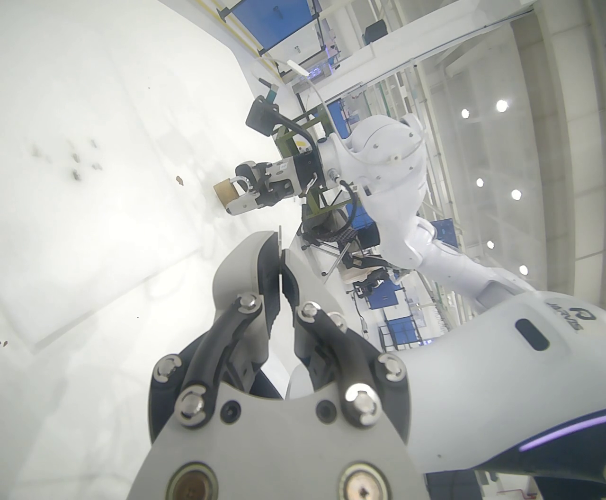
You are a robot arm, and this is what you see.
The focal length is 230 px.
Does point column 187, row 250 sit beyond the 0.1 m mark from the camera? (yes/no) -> yes
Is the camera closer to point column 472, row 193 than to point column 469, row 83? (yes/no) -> no
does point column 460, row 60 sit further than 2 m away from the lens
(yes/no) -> yes
